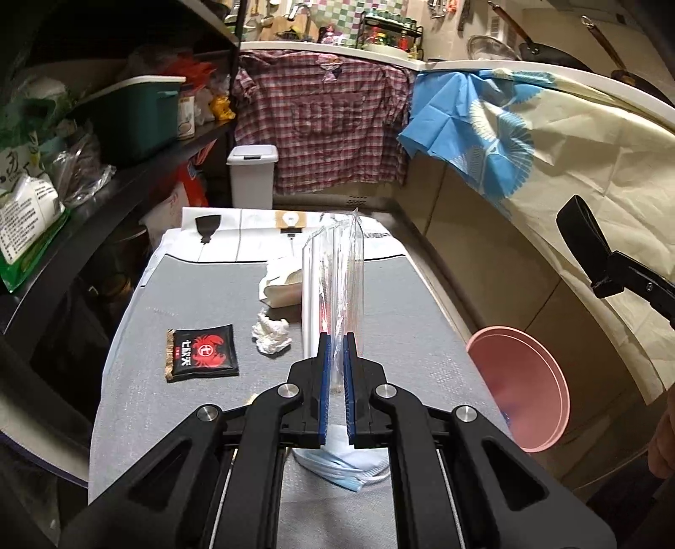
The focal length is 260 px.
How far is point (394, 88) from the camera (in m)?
0.911
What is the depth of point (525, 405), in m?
0.386
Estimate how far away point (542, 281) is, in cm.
47.7
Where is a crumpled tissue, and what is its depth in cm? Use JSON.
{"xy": [272, 335], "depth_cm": 28.6}
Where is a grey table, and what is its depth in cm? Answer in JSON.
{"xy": [139, 379], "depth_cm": 21.1}
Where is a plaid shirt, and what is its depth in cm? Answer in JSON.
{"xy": [329, 126], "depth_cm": 102.0}
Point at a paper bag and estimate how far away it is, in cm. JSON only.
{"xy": [282, 280], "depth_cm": 29.8}
